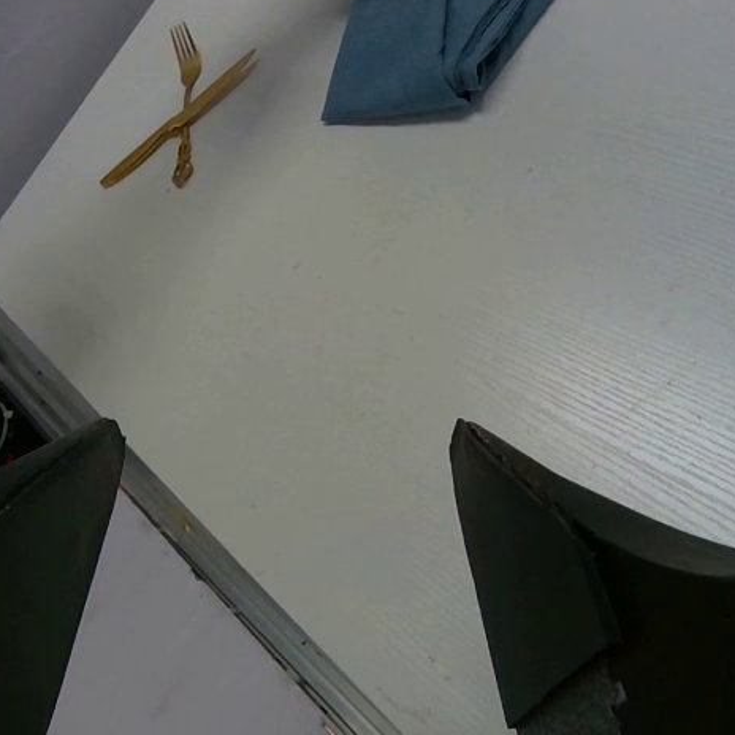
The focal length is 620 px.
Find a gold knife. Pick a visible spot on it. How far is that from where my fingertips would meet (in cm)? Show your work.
Where the fingertips would meet: pixel (286, 433), depth ≈ 14.9 cm
Gold knife: pixel (236, 73), depth ≈ 63.0 cm
Ahead = object depth - fingertip depth = 63.0 - 14.9 = 48.1 cm
Right of the fingertips ≈ -7.1 cm
Down from the fingertips ≈ -31.3 cm
Straight-line distance = √(ahead² + right² + down²) = √(48.1² + (-7.1)² + (-31.3)²) = 57.8 cm
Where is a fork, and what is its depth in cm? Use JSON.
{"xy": [190, 65], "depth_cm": 67.8}
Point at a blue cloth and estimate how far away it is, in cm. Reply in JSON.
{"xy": [430, 38], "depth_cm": 47.2}
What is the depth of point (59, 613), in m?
0.112
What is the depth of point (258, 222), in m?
0.543
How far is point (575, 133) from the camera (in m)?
0.421
